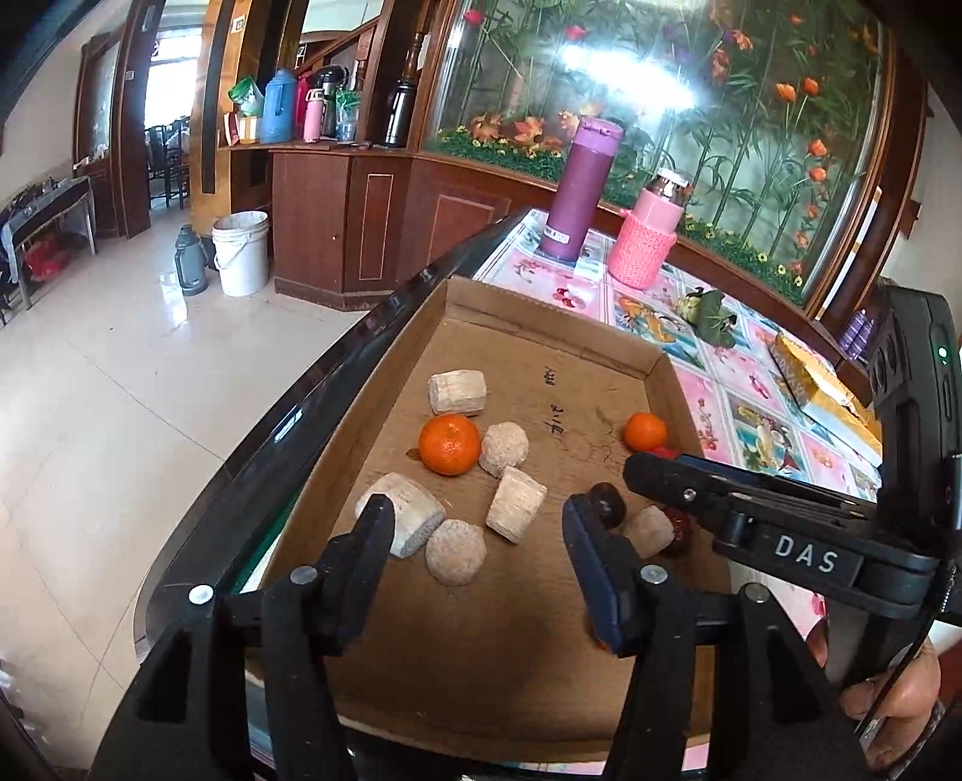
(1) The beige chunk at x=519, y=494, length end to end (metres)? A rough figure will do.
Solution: 0.03 m
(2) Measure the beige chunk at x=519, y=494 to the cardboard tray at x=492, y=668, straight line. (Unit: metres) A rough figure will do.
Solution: 0.08 m
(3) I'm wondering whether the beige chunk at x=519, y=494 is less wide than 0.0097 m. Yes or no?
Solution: no
